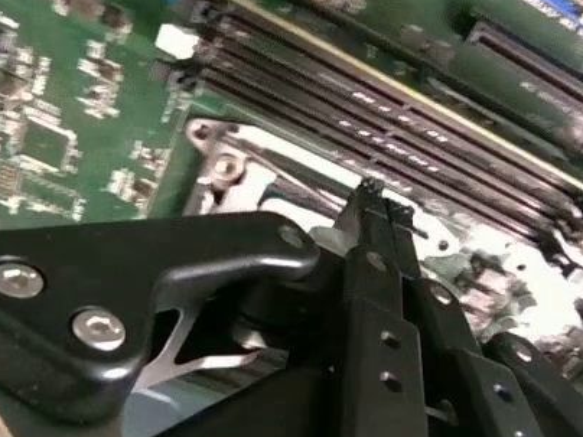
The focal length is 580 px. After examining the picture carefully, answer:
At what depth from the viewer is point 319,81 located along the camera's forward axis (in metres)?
0.178

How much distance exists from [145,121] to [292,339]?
10.9 cm

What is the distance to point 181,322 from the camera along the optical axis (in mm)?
95

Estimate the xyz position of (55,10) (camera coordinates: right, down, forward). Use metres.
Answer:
(-0.069, -0.061, 0.177)

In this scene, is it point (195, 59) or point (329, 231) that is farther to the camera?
point (195, 59)

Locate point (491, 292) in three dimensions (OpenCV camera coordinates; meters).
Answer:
(0.076, 0.028, 0.211)

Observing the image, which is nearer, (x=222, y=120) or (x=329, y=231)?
(x=329, y=231)

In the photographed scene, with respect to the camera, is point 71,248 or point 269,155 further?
point 269,155

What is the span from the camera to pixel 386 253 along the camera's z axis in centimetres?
12.6

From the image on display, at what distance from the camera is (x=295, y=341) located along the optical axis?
0.362 feet

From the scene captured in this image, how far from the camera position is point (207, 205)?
200mm

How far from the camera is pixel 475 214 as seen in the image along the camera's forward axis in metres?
0.195

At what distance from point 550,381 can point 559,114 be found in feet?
0.344

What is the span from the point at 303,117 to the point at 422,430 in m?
0.125

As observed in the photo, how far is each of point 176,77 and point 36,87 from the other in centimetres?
5.4

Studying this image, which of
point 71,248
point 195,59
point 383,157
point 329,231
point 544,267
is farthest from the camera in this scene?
point 544,267

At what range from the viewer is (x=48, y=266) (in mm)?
79

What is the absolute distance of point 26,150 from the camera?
0.658 feet

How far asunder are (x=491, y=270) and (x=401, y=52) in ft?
0.280

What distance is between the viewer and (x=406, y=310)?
0.381 ft

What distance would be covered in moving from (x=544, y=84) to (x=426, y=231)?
0.063m

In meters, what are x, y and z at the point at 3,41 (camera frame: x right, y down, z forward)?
(-0.087, -0.053, 0.182)

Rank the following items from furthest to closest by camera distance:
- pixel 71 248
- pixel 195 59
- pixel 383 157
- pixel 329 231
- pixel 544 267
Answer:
pixel 544 267
pixel 383 157
pixel 195 59
pixel 329 231
pixel 71 248
